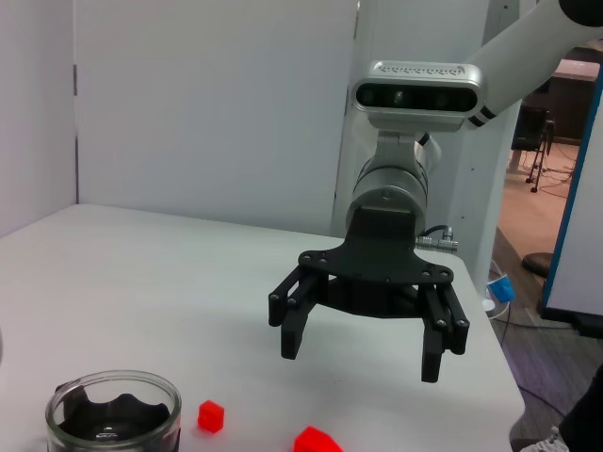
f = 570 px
- the point at (x=282, y=123) distance to camera: 837 millimeters
- the point at (x=265, y=311) depth value: 588 millimeters
- dist the point at (x=282, y=123) to the point at (x=194, y=337): 411 millimeters
- the point at (x=232, y=309) camera distance: 585 millimeters
- depth to the point at (x=243, y=153): 853 millimeters
- dist the point at (x=468, y=386) to the point at (x=232, y=309): 238 millimeters
- the point at (x=265, y=311) / the point at (x=243, y=153) distance: 335 millimeters
